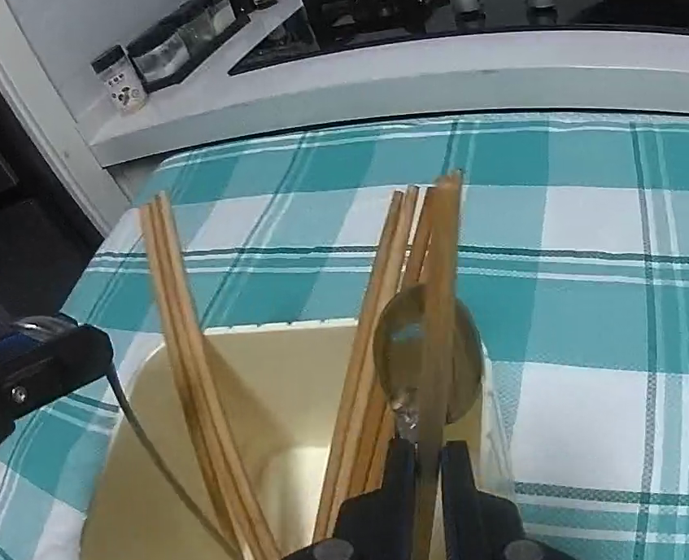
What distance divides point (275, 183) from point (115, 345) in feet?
0.77

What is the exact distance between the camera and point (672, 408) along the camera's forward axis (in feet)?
0.77

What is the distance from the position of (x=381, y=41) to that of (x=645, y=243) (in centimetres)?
40.0

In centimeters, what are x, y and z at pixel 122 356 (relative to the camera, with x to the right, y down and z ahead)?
(-21.2, 6.7, 43.6)

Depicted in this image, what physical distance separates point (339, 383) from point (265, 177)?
0.37 metres

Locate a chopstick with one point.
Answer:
(432, 409)

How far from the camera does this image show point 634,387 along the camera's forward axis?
25.4 cm

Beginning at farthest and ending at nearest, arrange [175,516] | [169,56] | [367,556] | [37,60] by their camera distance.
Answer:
[169,56], [37,60], [175,516], [367,556]

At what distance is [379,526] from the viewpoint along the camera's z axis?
0.08 m

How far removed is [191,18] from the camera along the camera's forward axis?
766 mm

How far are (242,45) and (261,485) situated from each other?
71.2cm

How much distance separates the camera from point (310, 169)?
0.52 m

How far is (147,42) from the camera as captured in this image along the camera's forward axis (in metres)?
0.70

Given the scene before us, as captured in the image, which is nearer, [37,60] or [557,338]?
[557,338]

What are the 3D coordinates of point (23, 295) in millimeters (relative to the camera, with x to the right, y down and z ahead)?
(-951, 24, 1249)

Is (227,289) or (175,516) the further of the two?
(227,289)

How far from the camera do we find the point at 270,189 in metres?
0.52

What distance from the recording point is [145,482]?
8.17 inches
